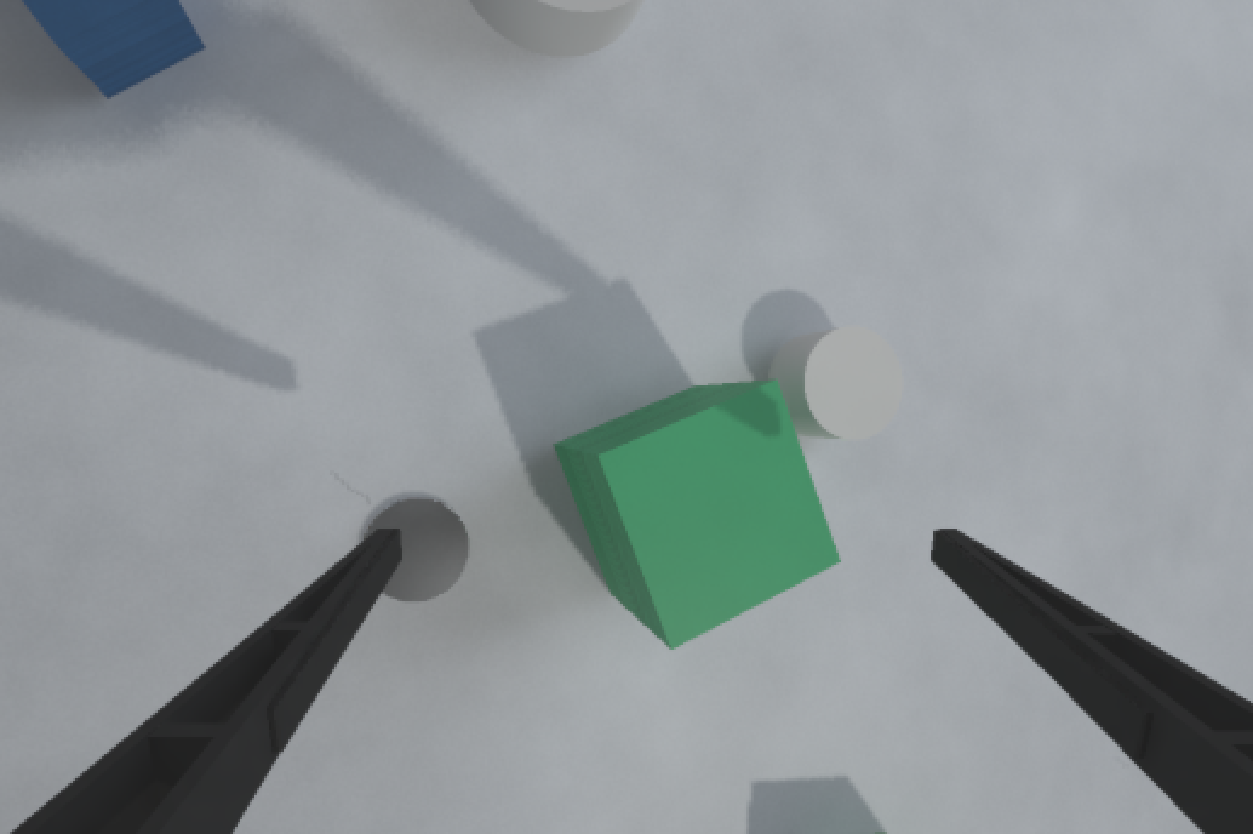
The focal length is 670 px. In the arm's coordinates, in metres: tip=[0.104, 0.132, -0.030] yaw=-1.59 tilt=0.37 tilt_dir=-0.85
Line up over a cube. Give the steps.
Cube: pixel (699, 505)
Going straight down, the gripper lands at: (631, 526)
Offset right in the picture ≈ 0.014 m
Offset up in the picture ≈ 0.003 m
Picture right, in the arm's axes = (cos(yaw), sin(yaw)) = (cos(-1.59), sin(-1.59)) = (-0.019, -1.000)
Picture up, in the arm's axes = (-sin(yaw), cos(yaw)) = (1.000, -0.019)
Move = offset right × picture right + offset up × picture up = 0.014 × (-0.019, -1.000) + 0.003 × (1.000, -0.019) = (0.003, -0.014) m
Target = tip + move = (0.104, 0.132) + (0.003, -0.014) = (0.107, 0.118) m
Length of the move = √(0.003² + (-0.014)²) = 0.014 m
Lined up before moving (within 0.02 m)? 0.014 < 0.02, so yes
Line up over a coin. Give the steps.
Coin: pixel (425, 549)
Going straight down, the gripper lands at: (631, 526)
Offset right in the picture ≈ -0.036 m
Offset up in the picture ≈ -0.010 m
Picture right, in the arm's axes = (cos(yaw), sin(yaw)) = (cos(-1.59), sin(-1.59)) = (-0.019, -1.000)
Picture up, in the arm's axes = (-sin(yaw), cos(yaw)) = (1.000, -0.019)
Move = offset right × picture right + offset up × picture up = -0.036 × (-0.019, -1.000) + (-0.010) × (1.000, -0.019) = (-0.009, 0.036) m
Target = tip + move = (0.104, 0.132) + (-0.009, 0.036) = (0.095, 0.168) m
Length of the move = √((-0.009)² + 0.036²) = 0.037 m
Lined up before moving (within 0.02 m)? 0.037 ≥ 0.02, so no
